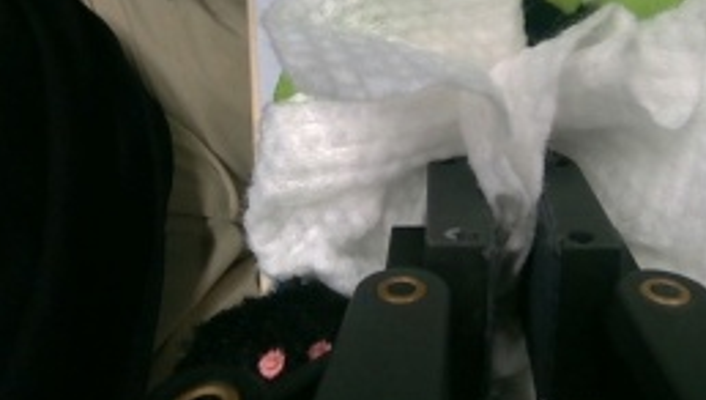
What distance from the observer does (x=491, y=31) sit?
3.61 inches

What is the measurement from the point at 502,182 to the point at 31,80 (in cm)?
27.6

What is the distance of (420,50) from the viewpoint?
0.292 feet

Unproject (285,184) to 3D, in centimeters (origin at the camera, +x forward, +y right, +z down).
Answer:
(9.8, -1.0, -0.3)

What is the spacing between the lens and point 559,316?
74 millimetres

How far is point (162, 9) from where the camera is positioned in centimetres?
36.0

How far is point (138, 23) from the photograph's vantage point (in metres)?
0.36

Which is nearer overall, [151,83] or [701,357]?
[701,357]

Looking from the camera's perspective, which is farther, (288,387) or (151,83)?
(151,83)

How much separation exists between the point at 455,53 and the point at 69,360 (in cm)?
25.3

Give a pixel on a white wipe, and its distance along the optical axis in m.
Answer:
(625, 138), 0.090 m

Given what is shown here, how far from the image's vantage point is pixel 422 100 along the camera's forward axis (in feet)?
0.30

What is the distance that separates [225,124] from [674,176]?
0.30m

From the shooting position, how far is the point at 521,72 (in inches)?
3.39

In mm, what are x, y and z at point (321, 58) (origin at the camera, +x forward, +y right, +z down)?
(94, -5, -22)

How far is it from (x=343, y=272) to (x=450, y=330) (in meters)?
0.04

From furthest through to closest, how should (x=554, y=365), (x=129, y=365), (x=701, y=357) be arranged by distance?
(x=129, y=365)
(x=554, y=365)
(x=701, y=357)

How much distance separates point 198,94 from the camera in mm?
355
